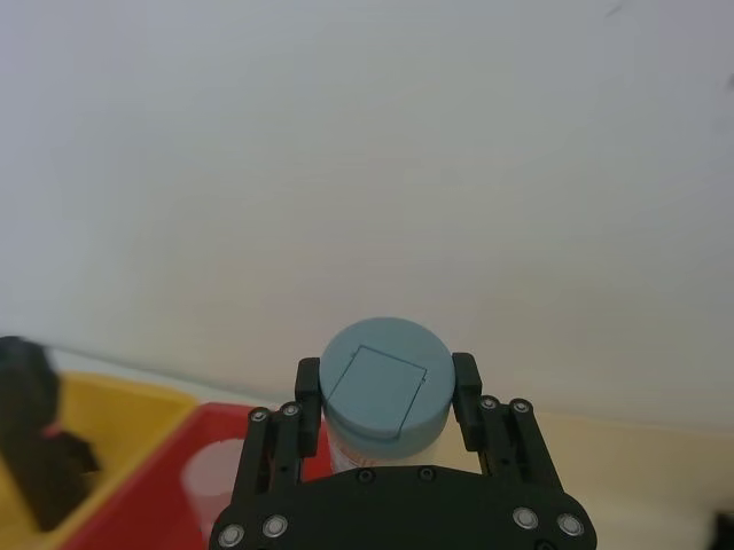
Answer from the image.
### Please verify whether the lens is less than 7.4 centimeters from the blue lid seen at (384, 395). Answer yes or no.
no

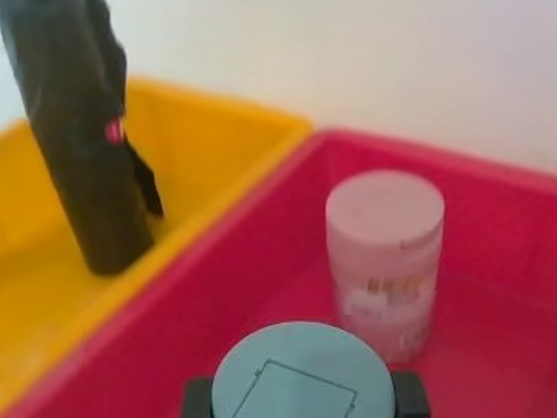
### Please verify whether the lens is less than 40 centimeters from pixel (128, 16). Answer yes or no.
no

